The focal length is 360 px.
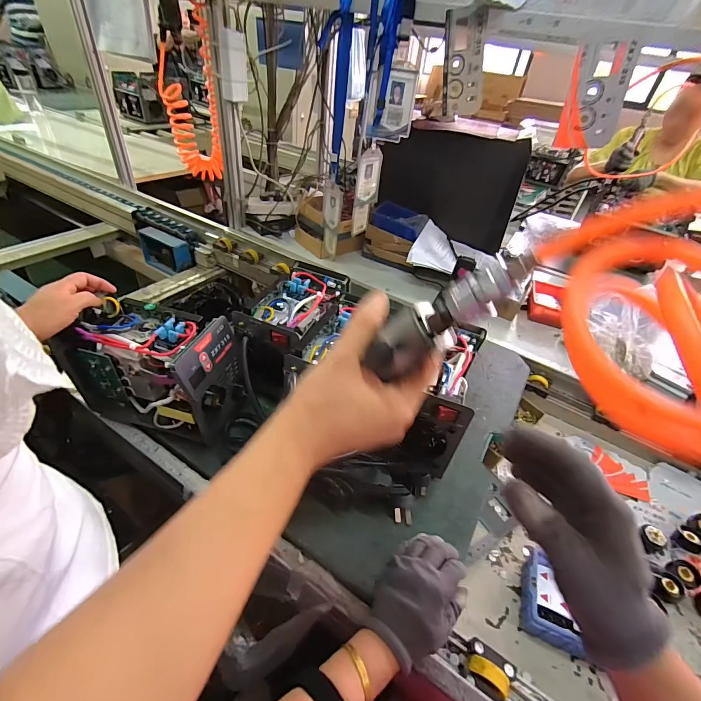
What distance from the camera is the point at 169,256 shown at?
112.2 cm

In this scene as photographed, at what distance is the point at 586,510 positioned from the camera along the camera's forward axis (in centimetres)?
24.3

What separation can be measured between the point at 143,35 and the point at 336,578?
1263mm

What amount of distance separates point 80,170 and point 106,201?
16.5 centimetres

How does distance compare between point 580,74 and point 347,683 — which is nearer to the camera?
point 347,683

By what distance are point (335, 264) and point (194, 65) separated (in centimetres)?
62.5

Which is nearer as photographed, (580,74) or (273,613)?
(580,74)

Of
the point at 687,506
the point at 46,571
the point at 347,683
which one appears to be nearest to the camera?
the point at 46,571

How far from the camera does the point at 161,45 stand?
2.919 feet

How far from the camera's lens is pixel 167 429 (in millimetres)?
536

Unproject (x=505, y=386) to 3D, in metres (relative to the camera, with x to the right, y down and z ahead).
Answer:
(0.328, 0.076, 0.759)

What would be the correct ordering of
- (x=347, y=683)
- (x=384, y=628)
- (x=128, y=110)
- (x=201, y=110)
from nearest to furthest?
(x=347, y=683) < (x=384, y=628) < (x=201, y=110) < (x=128, y=110)

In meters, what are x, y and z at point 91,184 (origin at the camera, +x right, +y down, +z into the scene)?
(-0.911, -0.586, 1.259)

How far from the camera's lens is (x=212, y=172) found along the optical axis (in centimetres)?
108.2

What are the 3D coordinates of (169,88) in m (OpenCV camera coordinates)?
(-0.471, -0.683, 0.931)

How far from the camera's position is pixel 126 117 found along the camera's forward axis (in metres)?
2.119

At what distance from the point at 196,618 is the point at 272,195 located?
1.165 m

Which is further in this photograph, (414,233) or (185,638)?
(414,233)

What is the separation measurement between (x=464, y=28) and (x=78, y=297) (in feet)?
2.360

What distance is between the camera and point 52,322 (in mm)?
451

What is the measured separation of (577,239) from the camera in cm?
16.9

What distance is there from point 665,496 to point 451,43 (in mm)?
913

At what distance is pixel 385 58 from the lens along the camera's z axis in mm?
650
